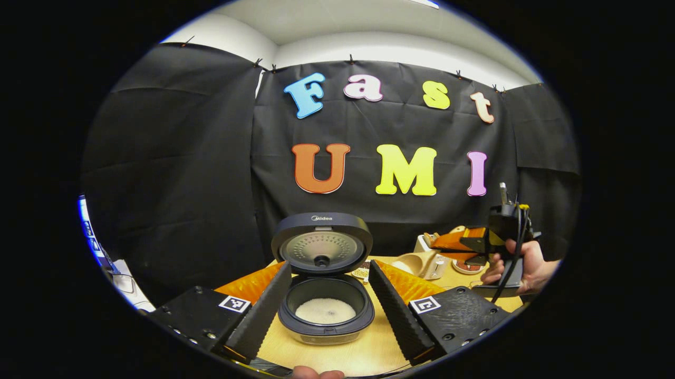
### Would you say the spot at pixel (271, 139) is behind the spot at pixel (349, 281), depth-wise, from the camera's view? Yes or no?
Yes

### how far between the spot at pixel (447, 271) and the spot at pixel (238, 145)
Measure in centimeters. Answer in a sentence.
My estimate is 130.1 cm.

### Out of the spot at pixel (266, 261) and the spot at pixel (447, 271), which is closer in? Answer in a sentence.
The spot at pixel (447, 271) is nearer the lens.

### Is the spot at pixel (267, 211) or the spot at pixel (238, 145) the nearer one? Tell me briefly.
The spot at pixel (238, 145), I think.

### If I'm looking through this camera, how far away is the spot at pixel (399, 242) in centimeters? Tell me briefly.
Estimated at 86.5 cm.

